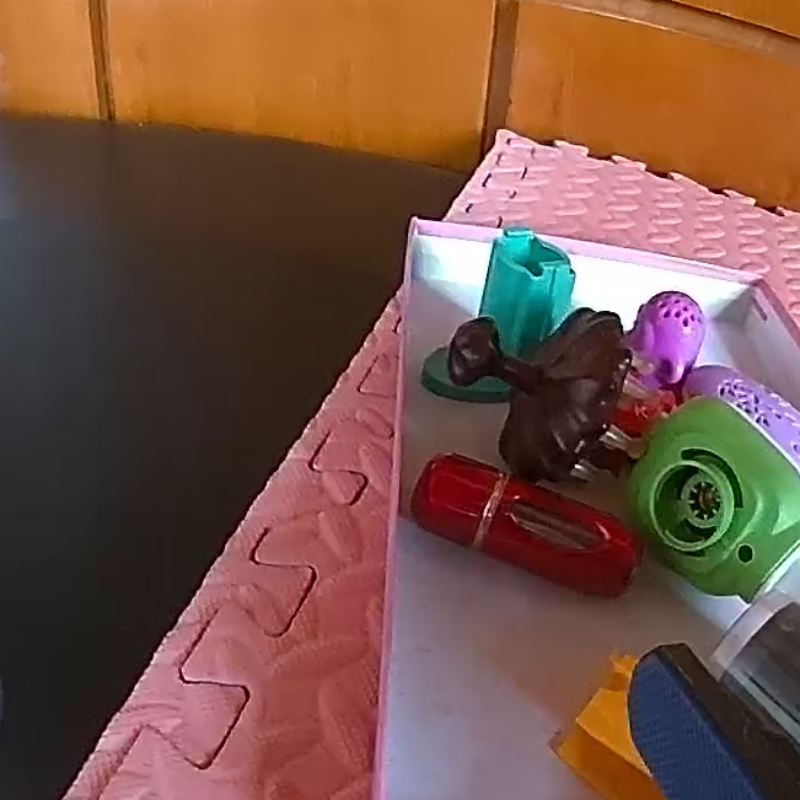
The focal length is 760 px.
<question>Sliding the glossy red capsule at <522, 526> straight sideways out of the frame, which way is the shorter trip, right or left?</question>
<answer>Right</answer>
<question>If the glossy red capsule at <522, 526> were slid sideways to the nearer side edge of the photo, which edge would it reach, left or right?</question>
<answer>Right</answer>
